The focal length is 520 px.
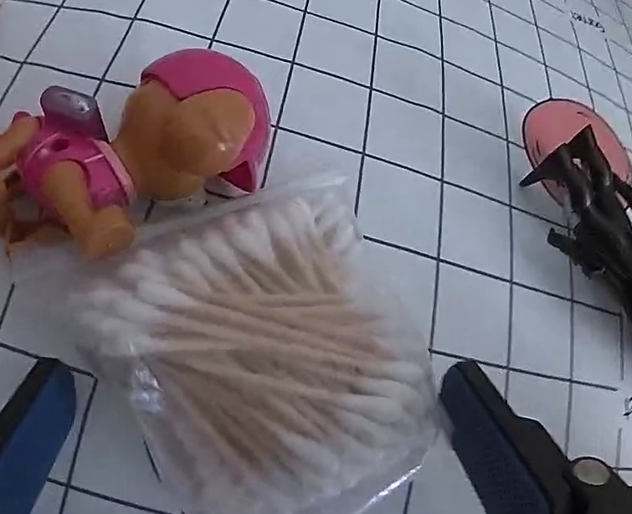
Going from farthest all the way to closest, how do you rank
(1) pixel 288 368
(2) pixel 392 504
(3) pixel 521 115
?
(3) pixel 521 115 → (2) pixel 392 504 → (1) pixel 288 368

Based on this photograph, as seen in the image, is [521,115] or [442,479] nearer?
[442,479]

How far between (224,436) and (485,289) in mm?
98

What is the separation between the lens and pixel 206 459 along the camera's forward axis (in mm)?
101

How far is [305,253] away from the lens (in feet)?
0.388

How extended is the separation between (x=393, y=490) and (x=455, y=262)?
7.2cm

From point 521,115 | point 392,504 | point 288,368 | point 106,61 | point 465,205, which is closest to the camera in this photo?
point 288,368

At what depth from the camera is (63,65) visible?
0.471ft

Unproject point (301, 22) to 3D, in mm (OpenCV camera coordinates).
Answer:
(-4, -87, 178)

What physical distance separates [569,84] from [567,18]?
58 millimetres

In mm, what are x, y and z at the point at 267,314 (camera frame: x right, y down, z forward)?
(-10, 12, 107)

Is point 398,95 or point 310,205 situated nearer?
point 310,205

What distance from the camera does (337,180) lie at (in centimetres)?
14.8

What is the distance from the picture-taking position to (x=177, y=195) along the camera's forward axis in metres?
0.117

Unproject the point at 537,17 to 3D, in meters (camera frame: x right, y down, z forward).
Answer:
(0.120, -0.121, 0.231)

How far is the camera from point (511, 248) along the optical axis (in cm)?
17.0

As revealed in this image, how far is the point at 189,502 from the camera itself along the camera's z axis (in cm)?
10.8

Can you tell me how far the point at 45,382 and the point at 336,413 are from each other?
2.30 inches

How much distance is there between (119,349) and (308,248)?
0.159 feet

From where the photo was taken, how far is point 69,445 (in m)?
0.109

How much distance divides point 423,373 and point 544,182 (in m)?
0.110

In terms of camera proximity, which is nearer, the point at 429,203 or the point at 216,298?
the point at 216,298

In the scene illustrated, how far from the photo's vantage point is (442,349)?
0.486 ft
